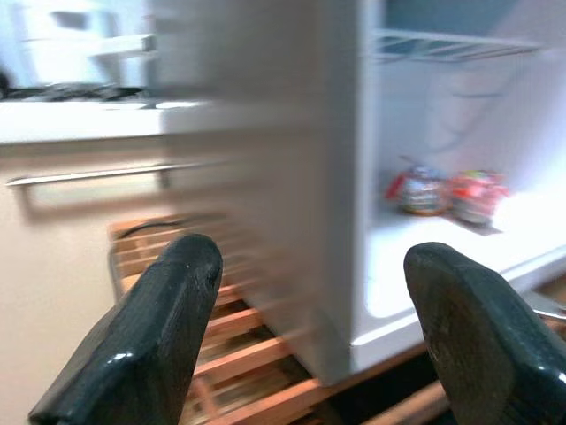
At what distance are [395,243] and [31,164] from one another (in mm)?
473

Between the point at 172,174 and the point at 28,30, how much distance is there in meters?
0.500

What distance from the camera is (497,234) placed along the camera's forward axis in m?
0.352

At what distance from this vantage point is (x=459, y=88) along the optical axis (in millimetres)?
485

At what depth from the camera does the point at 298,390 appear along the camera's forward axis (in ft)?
0.735

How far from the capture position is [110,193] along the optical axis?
0.531m

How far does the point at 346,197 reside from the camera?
0.193 meters

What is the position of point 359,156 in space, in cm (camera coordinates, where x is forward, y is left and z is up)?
(18.4, -3.8, 2.8)

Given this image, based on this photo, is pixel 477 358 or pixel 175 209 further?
pixel 175 209

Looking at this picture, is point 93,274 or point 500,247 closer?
point 500,247

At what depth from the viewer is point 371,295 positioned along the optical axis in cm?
25.5

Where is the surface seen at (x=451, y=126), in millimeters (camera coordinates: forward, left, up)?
(503, -234, 121)

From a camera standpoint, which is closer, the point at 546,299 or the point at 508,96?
the point at 546,299

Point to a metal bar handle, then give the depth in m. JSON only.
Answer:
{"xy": [98, 174], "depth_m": 0.513}

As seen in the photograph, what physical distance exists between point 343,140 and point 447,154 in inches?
15.25

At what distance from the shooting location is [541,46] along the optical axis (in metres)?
0.406

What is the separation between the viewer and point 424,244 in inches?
3.74

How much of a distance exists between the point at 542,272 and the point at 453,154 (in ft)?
0.776
